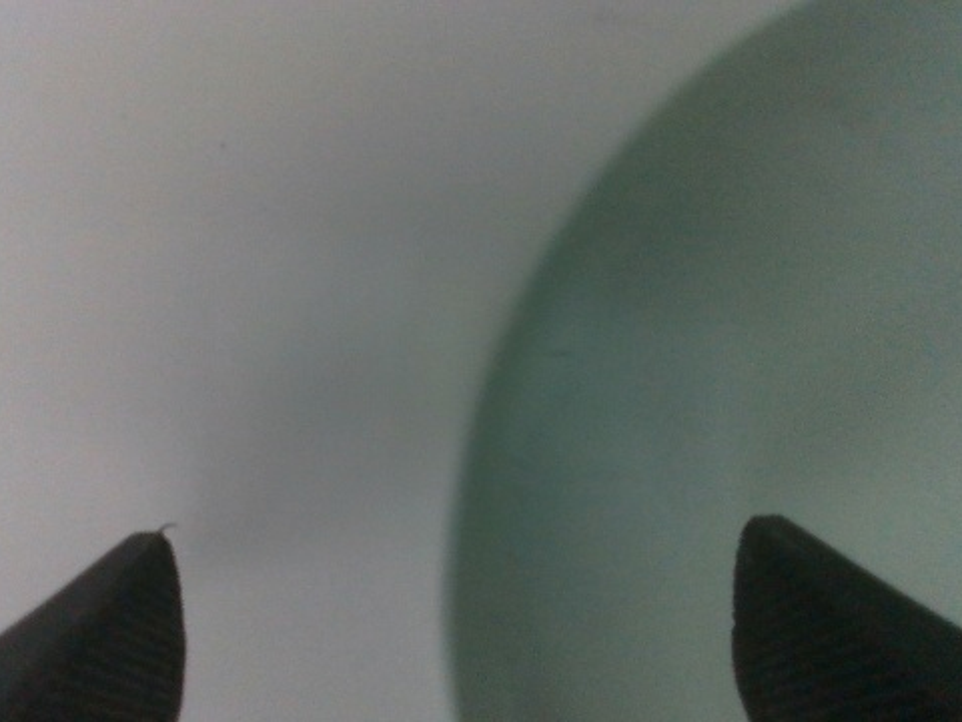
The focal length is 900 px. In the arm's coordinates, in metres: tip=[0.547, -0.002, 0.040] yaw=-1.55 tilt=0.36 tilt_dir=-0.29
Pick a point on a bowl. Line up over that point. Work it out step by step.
Bowl: at (790, 343)
Spot straight below the gripper: (437, 531)
Error right in the image: about 0.062 m
Error up in the image: about 0.028 m
Image right, in the arm's axes = (cos(yaw), sin(yaw)) = (cos(-1.55), sin(-1.55)) = (0.021, -1.000)
Image up, in the arm's axes = (-sin(yaw), cos(yaw)) = (1.000, 0.021)
Move = error right * image right + error up * image up = 0.062 * (0.021, -1.000) + 0.028 * (1.000, 0.021) = (0.029, -0.061) m
Goal = tip + move = (0.547, -0.002) + (0.029, -0.061) = (0.576, -0.063) m
Distance to move = sqrt(0.029^2 + (-0.061)^2) = 0.068 m
Lined up before the move (within 0.02 m)? 0.068 >= 0.02, so no
